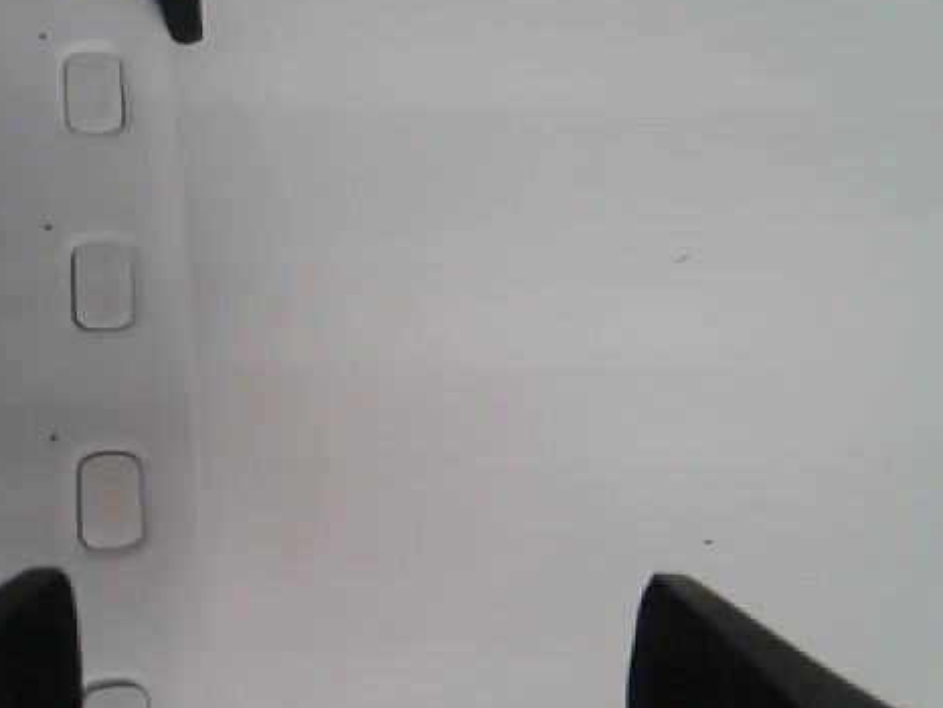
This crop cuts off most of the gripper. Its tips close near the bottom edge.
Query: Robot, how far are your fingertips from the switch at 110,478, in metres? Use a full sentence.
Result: From the end effector fingertips to the switch at 110,478 it is 0.085 m.
